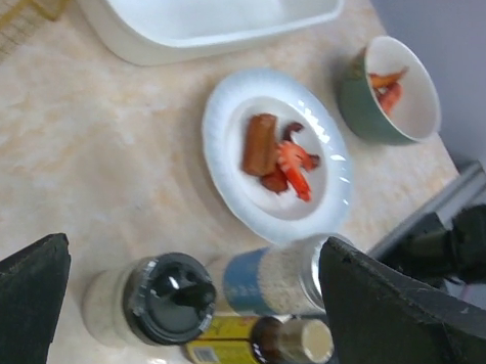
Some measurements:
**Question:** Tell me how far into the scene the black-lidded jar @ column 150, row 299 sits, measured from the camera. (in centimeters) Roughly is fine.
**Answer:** Approx. 28 cm.

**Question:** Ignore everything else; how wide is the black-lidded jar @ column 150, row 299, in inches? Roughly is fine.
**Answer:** Approx. 2 in.

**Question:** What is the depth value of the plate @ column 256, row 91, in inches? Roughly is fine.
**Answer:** Approx. 20 in.

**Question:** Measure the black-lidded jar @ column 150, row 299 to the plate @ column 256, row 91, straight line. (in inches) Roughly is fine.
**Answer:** Approx. 12 in.

